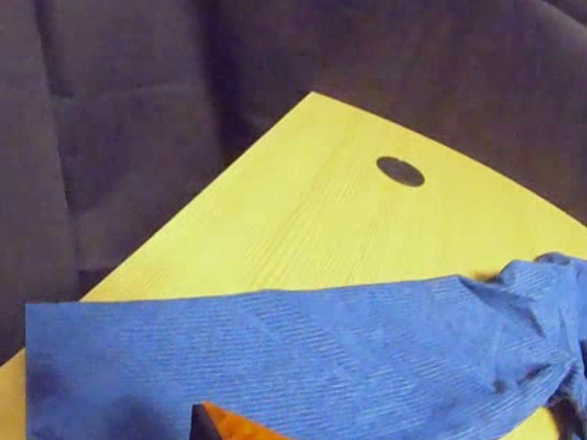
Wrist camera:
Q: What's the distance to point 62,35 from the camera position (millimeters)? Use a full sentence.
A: Point 62,35 sits 467 mm from the camera.
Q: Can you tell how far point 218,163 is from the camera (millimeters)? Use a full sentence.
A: In this image, the depth of point 218,163 is roughly 741 mm.
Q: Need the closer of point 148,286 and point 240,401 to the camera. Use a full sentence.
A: Between point 148,286 and point 240,401, the one more in the foreground is point 240,401.
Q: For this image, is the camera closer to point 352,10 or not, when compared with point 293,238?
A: no
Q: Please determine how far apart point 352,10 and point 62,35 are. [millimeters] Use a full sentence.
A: The estimated distance from point 62,35 to point 352,10 is 361 mm.
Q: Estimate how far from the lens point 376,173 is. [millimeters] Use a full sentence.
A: By my estimate, point 376,173 is 451 mm from the camera.
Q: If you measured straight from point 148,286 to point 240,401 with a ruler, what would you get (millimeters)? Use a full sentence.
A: The straight-line distance between point 148,286 and point 240,401 is 96 mm.
